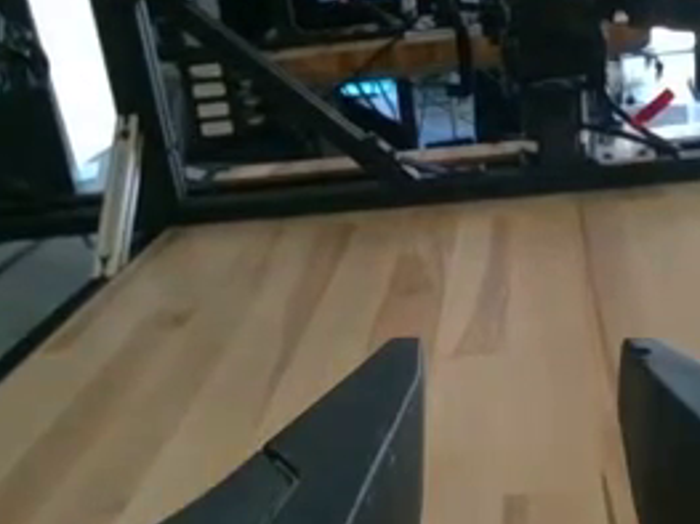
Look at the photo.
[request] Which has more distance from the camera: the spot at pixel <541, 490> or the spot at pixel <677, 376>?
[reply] the spot at pixel <541, 490>
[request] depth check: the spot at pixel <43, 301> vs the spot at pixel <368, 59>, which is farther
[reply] the spot at pixel <368, 59>
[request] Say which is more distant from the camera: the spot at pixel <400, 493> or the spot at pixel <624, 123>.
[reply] the spot at pixel <624, 123>
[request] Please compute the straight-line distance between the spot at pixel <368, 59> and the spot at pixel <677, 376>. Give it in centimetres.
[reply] 159.9 cm
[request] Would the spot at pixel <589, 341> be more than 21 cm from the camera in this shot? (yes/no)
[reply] yes
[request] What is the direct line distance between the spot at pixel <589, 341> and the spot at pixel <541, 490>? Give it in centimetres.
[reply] 13.7 cm
